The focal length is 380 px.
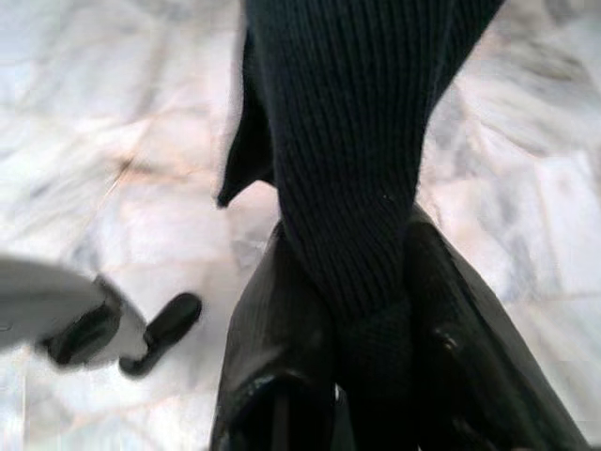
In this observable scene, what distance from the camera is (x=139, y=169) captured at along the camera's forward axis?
0.90 metres

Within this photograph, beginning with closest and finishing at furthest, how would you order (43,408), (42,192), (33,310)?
(33,310), (43,408), (42,192)

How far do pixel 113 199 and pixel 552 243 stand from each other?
957 mm

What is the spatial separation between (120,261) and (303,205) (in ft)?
2.77

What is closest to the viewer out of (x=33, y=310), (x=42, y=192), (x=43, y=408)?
(x=33, y=310)

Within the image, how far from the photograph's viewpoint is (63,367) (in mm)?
363

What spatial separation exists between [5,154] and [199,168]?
47.7 centimetres

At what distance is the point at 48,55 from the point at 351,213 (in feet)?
4.12

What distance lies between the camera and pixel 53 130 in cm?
93.1

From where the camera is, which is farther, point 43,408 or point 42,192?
point 42,192

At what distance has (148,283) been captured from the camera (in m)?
0.79

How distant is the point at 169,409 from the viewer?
701mm

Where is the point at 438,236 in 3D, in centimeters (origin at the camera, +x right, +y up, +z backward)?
(2.5, -0.3, -7.0)

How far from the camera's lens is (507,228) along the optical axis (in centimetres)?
79.9

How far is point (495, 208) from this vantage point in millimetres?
816

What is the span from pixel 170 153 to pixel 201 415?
0.58 meters

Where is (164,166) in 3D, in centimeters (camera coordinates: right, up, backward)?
(-32.3, 13.0, -90.3)

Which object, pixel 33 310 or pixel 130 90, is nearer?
pixel 33 310

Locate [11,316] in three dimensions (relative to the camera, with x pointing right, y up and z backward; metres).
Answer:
(-0.218, -0.071, -0.286)

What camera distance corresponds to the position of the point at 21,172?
896 mm

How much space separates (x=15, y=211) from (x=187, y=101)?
0.47m

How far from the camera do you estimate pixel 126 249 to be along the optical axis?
81.8 centimetres

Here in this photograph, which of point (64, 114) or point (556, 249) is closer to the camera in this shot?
point (556, 249)
